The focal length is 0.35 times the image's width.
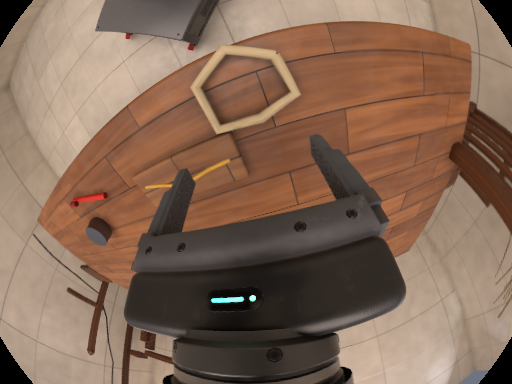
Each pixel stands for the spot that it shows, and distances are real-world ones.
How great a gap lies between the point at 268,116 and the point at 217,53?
0.363 feet

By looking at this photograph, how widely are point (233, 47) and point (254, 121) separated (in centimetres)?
10.7

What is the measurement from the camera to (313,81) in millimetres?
209

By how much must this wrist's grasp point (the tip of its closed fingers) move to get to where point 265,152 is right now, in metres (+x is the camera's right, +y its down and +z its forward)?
(0.022, -0.037, 0.133)

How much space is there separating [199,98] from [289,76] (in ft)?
0.397

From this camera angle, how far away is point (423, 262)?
118.8 centimetres

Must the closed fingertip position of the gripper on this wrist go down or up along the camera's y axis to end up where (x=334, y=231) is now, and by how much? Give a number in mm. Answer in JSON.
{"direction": "down", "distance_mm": 42}

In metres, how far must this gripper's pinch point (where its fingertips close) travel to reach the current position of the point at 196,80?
0.141

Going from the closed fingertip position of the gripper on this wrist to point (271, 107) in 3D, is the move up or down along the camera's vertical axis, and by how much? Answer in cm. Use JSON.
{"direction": "up", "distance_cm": 8.7}

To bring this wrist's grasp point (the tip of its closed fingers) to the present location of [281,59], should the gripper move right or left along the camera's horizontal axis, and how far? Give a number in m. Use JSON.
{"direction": "right", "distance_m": 0.039}

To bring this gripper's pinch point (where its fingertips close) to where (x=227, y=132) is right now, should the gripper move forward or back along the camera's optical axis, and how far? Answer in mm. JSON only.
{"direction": "forward", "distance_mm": 97}

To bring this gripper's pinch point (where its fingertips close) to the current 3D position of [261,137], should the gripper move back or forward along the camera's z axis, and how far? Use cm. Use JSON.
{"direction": "forward", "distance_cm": 11.5}

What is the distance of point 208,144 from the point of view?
0.840ft

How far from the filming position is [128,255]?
515 millimetres

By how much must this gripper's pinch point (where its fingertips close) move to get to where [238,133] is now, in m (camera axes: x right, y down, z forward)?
(-0.020, -0.062, 0.108)

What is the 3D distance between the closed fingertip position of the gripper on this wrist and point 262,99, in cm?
12.8

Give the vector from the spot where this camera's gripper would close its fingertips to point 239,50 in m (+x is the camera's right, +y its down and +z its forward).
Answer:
(-0.013, -0.143, 0.013)

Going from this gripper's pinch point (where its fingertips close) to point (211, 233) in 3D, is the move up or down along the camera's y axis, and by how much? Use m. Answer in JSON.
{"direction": "down", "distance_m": 0.045}

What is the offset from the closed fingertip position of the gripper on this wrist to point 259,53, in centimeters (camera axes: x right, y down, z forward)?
(1.1, -14.2, 1.8)

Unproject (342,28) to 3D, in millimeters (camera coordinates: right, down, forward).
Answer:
(120, -228, 150)
